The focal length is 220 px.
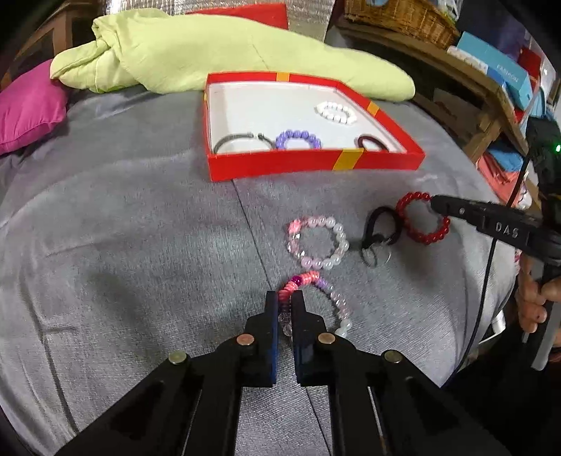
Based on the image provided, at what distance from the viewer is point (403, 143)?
10.32 inches

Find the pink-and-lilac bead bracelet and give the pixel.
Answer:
(318, 296)

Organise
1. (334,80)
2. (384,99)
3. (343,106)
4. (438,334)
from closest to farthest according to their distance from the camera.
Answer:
1. (438,334)
2. (343,106)
3. (334,80)
4. (384,99)

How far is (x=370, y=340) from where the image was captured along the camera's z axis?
0.405 feet

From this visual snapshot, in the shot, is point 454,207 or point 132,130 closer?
point 454,207

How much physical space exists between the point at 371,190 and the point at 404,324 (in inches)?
5.22

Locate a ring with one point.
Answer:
(380, 228)

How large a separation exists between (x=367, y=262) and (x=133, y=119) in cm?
37.2

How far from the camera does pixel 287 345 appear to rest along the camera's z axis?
0.118m

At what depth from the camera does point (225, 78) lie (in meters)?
0.313

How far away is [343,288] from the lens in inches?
5.59

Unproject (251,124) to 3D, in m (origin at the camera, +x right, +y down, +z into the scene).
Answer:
(-0.035, -0.127, 0.243)

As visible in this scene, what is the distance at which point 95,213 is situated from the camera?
0.147 m

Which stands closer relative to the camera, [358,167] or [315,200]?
[315,200]

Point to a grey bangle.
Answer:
[233, 140]

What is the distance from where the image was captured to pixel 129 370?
8.7 centimetres

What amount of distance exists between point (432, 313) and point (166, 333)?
0.201 metres

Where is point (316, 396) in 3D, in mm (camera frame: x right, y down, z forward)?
(23, 103, 103)

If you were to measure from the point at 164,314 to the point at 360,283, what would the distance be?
0.444 ft

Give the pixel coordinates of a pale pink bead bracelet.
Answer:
(318,242)

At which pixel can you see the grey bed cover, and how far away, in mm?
[140, 246], 137 mm

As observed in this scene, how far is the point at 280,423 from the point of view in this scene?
9.1 cm
